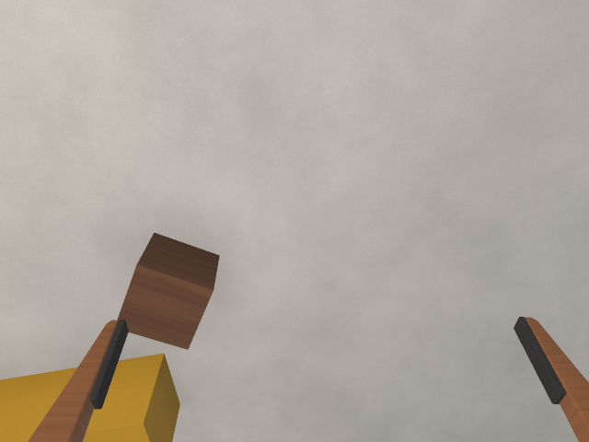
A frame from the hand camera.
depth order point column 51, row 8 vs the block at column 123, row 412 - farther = block at column 123, row 412
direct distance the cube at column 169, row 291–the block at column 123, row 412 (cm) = 7.5
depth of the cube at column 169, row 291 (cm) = 21.5
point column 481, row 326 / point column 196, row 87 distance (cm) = 22.9
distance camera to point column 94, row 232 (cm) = 24.1
